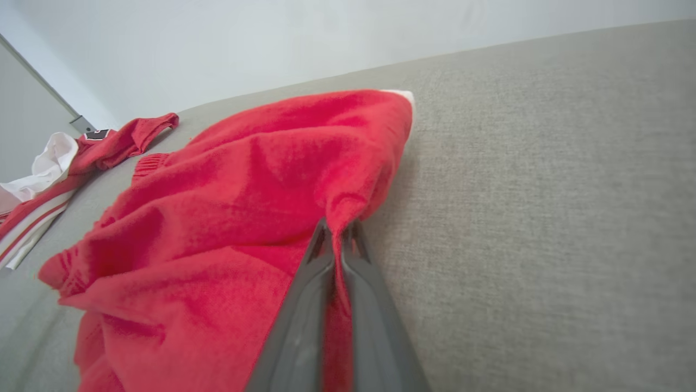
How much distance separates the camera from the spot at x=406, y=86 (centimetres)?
Approx. 22 centimetres.
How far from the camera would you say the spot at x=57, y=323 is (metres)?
Approx. 0.18 metres.
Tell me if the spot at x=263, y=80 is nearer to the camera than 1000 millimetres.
Yes.
